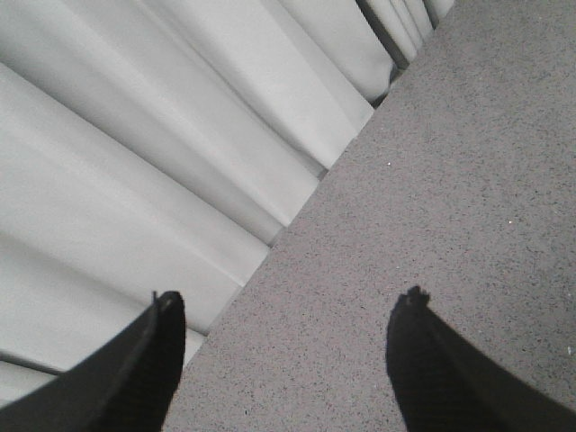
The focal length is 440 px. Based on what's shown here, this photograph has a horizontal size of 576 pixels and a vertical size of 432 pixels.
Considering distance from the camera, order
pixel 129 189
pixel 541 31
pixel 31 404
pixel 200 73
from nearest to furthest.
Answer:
pixel 31 404
pixel 129 189
pixel 200 73
pixel 541 31

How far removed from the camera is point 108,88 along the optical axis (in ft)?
1.563

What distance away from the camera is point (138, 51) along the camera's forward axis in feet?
1.531

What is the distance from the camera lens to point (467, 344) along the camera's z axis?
86 mm

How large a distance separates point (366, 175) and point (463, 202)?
0.496 feet

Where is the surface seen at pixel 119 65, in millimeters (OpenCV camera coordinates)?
(-173, -136, 457)

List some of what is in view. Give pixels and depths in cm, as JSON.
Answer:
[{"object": "pale curtain", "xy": [135, 135], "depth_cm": 51.5}]

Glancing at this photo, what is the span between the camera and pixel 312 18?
2.085 ft

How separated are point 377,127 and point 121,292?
44.0cm

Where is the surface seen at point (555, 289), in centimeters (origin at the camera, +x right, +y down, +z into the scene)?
(26.0, 8.9, 43.7)

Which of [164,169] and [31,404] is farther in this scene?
[164,169]

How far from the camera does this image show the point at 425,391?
0.295 ft

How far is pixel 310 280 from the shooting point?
1.972 feet

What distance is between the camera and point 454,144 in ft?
1.975

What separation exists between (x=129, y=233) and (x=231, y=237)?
14.1cm

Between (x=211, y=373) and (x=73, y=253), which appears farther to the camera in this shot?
(x=211, y=373)

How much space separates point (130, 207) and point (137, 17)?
0.663 feet

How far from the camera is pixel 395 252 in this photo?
55.5 centimetres
